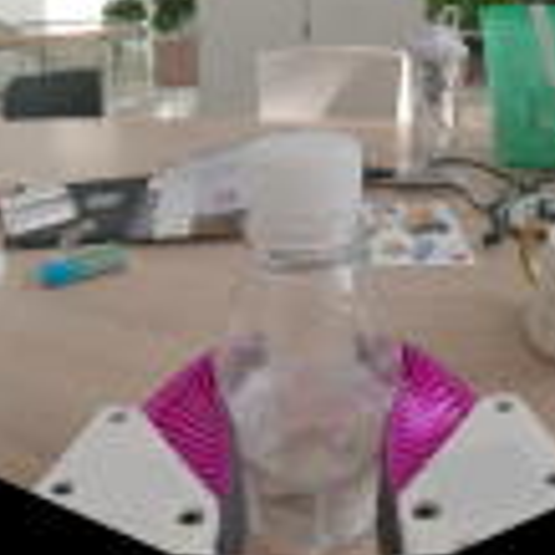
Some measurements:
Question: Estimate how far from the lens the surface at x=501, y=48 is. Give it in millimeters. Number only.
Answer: 521

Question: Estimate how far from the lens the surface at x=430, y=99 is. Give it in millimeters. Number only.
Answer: 546

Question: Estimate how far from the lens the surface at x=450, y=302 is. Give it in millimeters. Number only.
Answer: 333

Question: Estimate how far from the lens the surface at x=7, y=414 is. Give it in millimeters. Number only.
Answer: 235

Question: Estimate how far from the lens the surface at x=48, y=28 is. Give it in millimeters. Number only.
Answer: 3453

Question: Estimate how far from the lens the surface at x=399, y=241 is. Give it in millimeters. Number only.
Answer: 425

